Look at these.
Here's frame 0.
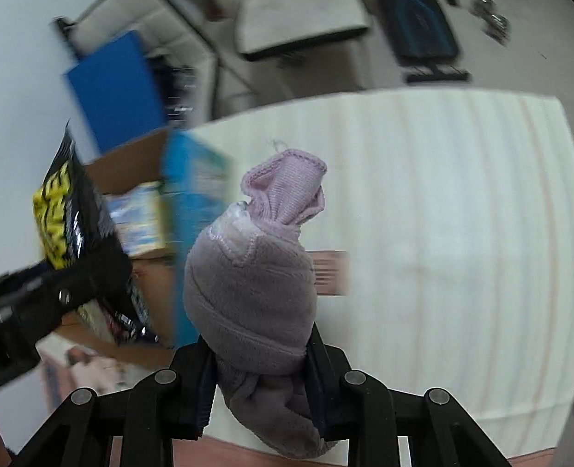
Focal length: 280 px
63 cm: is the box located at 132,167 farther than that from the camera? No
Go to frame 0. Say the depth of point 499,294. Roughly 24.7 cm
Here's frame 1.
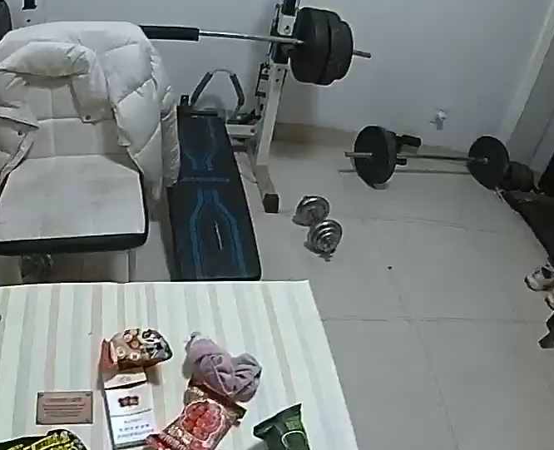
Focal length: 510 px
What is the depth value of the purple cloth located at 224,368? Roughly 61.7 cm
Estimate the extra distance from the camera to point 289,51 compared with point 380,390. Roughly 41.0 cm
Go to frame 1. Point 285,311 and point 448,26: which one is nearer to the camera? Point 285,311
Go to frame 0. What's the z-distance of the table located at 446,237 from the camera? Roughly 27.7 cm
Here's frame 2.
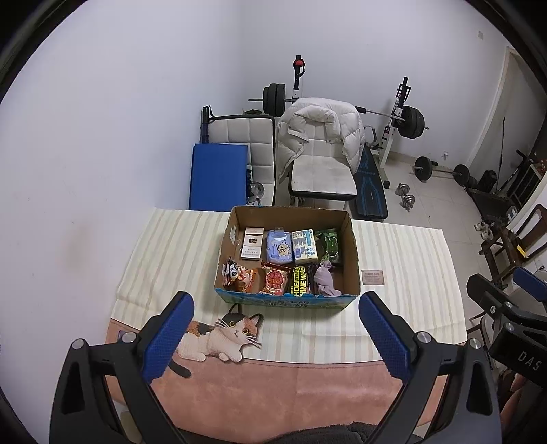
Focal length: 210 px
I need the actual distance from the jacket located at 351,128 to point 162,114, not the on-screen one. Roughly 111.3 cm
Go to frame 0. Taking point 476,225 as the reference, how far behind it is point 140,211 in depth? Roughly 8.9 cm
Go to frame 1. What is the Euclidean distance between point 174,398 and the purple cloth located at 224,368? Roughly 7.6 cm
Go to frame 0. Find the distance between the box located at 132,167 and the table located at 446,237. Roughly 38.5 cm
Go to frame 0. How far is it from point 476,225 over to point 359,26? Roughly 71.4 cm
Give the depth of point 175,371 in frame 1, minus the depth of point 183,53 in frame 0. -10.6 cm
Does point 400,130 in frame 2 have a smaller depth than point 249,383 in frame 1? No
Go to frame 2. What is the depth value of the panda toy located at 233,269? Roughly 51.1 cm
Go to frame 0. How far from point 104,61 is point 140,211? Roughly 68.2 cm
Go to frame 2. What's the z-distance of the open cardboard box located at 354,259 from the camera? Roughly 49.1 cm
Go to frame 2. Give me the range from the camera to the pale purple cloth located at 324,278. Roughly 51.5 cm
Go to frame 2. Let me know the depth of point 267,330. Roughly 48.1 cm
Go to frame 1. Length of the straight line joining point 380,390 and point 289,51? Roughly 131.2 cm
